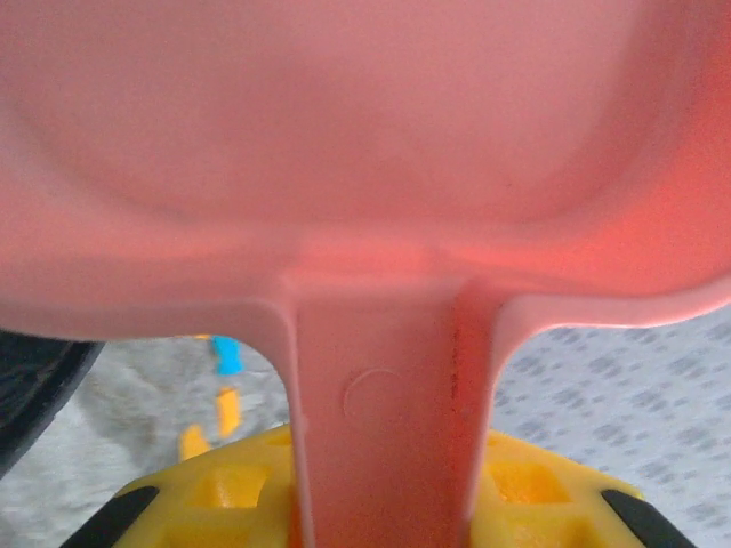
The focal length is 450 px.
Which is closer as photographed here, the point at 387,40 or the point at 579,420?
the point at 387,40

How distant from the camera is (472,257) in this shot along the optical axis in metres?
0.07

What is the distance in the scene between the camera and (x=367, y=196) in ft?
0.27

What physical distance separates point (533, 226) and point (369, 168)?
3.2cm

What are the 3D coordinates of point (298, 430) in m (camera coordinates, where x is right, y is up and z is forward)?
(-0.010, -0.021, 0.059)

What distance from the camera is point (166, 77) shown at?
7.7 cm

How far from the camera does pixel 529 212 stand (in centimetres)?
8.5

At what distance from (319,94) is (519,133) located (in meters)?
0.04

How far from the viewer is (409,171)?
8.3 cm

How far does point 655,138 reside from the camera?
0.269ft

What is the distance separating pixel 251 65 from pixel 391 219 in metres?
0.04

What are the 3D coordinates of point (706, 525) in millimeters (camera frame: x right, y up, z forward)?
(536, -401, 709)

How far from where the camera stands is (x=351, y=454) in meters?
0.06

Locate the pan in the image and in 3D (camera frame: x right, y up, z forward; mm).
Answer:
[344,137], at (-5, 25, 81)

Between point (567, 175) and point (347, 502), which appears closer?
point (347, 502)

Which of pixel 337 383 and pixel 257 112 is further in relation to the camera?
pixel 257 112

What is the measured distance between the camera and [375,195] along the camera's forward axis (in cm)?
8.3
